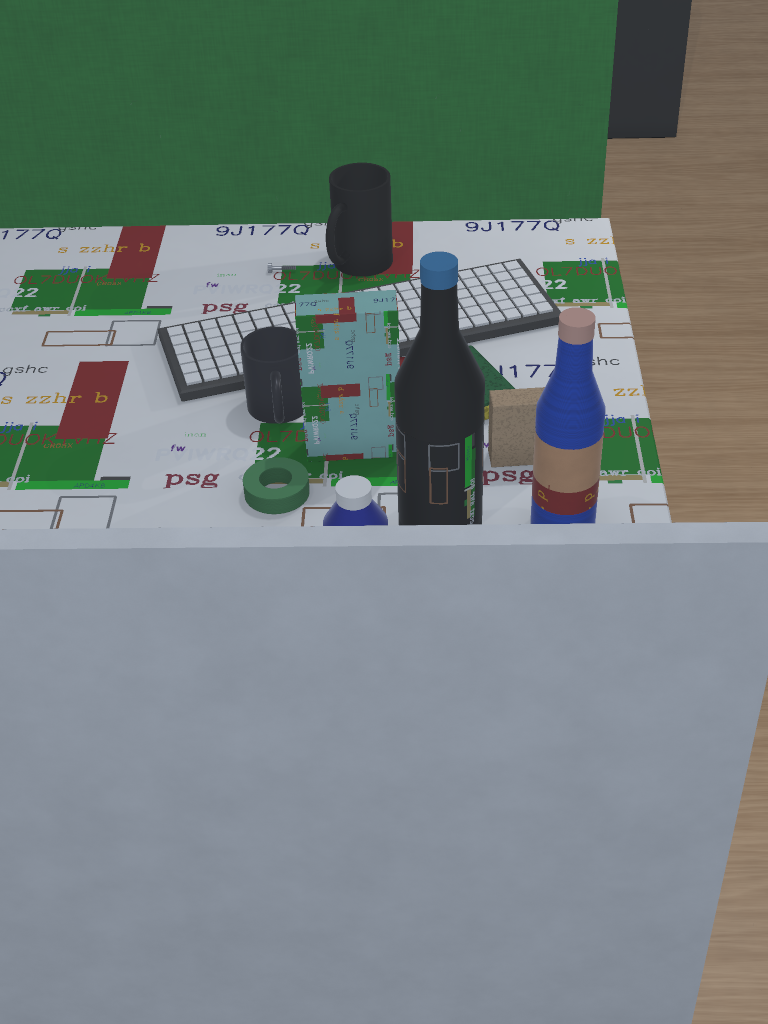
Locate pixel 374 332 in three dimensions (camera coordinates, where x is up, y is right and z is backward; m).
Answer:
(0.166, -0.009, -1.299)

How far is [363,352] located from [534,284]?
368 millimetres

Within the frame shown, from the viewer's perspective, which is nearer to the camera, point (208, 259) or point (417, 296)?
point (417, 296)

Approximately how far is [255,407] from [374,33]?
1.943 ft

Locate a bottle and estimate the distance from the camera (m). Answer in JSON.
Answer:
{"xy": [439, 410], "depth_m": 1.148}

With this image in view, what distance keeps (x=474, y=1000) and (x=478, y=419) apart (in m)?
0.531

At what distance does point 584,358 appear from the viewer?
3.842 ft

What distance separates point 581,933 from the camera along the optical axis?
120.0 cm

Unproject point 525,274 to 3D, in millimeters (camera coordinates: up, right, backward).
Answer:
(274, 163, -1618)

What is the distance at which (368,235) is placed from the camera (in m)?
1.623

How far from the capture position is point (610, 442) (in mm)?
1405

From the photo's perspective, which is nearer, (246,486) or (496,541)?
(496,541)

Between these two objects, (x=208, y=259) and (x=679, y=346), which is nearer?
(x=208, y=259)

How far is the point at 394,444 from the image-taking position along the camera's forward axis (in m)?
1.386

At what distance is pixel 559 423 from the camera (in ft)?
3.937

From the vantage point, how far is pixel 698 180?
328.7 centimetres

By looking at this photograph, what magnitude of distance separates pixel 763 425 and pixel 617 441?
125.9 cm

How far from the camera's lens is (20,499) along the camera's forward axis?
136.5 centimetres
